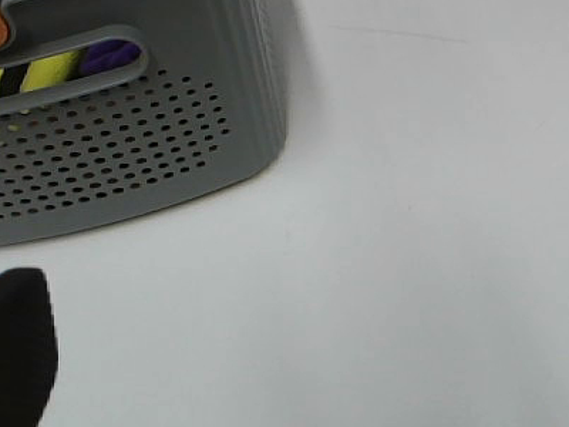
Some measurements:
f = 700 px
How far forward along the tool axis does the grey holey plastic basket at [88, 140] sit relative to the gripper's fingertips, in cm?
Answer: 24.3 cm
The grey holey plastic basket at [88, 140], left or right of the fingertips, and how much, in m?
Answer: Left 0.121 m
